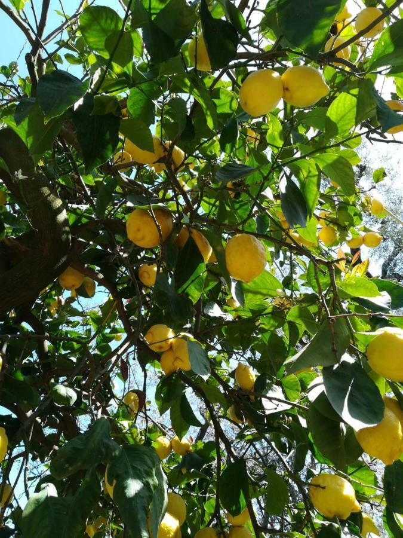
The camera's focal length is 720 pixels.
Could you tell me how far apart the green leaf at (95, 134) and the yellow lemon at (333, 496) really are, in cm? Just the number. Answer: 67.0
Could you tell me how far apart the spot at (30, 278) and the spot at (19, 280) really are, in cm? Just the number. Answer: 2.1
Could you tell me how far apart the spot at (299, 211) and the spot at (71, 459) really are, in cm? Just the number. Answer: 49.0
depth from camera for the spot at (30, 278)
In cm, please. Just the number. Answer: 141.3
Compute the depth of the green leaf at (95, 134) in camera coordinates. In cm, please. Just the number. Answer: 96.5
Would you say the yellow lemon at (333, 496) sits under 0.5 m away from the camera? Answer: no
